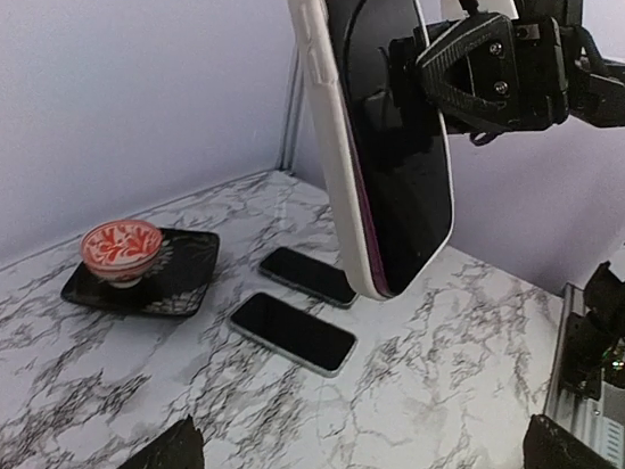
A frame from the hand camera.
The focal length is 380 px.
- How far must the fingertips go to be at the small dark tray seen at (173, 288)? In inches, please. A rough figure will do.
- The small dark tray seen at (173, 288) is 17 inches away.
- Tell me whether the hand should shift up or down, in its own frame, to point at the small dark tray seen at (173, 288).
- In gripper coordinates, pointing straight at the small dark tray seen at (173, 288) requires the gripper to move down.
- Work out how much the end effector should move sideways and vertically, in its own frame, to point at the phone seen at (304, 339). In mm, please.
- In the gripper's own frame, pointing the fingers straight at the phone seen at (304, 339) calls for a shift of 65 millimetres to the left and 195 millimetres down.
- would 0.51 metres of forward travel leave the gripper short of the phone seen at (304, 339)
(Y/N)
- N
